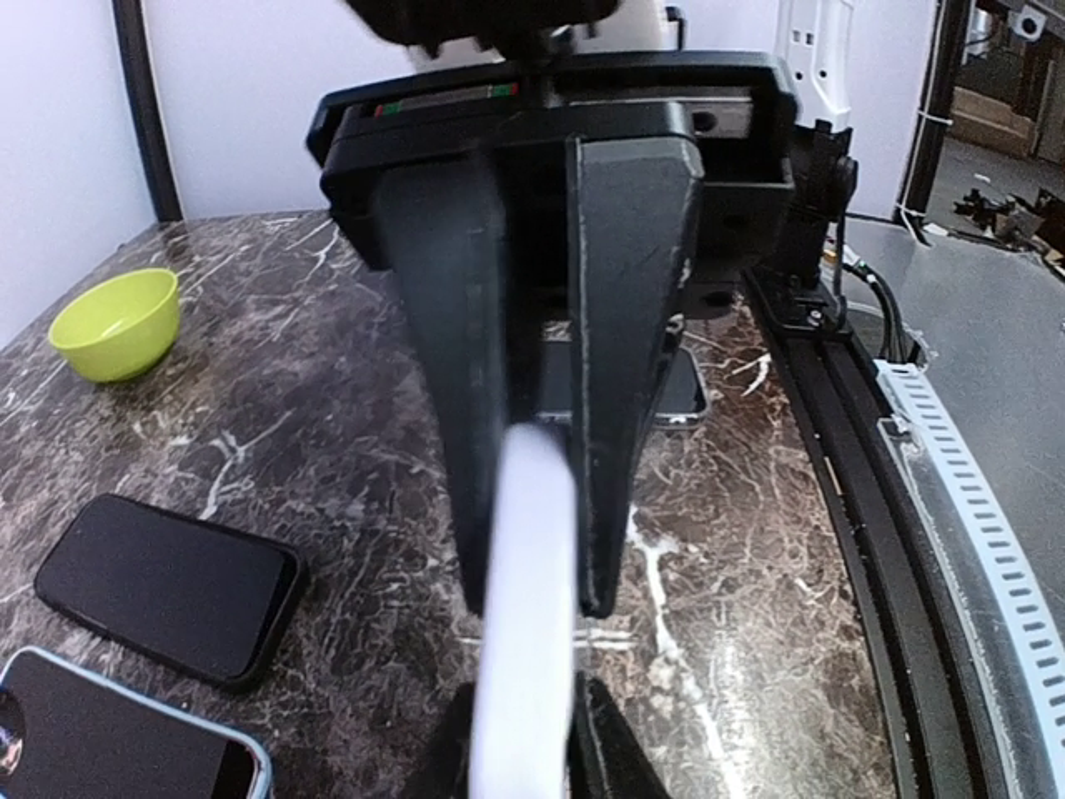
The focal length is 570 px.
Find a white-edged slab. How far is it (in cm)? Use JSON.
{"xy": [523, 698], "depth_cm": 6.1}
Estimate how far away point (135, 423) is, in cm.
32.6
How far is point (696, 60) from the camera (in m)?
0.096
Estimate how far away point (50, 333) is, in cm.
32.5
